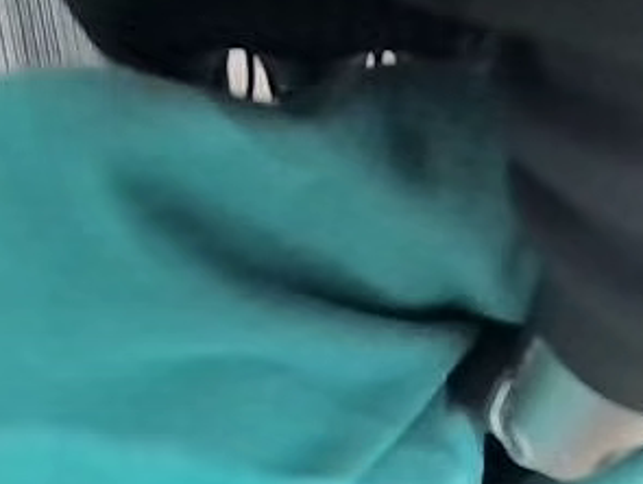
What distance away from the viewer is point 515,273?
86mm

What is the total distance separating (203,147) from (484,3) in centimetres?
4.5

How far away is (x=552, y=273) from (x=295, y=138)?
0.038 m

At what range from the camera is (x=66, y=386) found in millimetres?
105

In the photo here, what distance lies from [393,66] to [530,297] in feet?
0.121

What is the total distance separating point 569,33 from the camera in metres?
0.057

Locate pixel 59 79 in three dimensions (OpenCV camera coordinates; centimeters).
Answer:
(-3.6, -2.2, 9.6)

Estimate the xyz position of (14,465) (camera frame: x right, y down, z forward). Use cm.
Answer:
(-4.8, 3.5, 10.7)

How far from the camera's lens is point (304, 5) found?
8.2 centimetres

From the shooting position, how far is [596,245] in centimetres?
7.1

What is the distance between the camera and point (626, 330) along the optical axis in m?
0.076

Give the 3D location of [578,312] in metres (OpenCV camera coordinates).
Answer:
(0.032, 0.009, 0.079)

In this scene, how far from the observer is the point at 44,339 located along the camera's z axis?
0.340 feet

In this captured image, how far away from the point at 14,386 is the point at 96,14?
58 millimetres

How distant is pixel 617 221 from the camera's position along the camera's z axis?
6.7cm

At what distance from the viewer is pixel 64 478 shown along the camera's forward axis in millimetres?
106
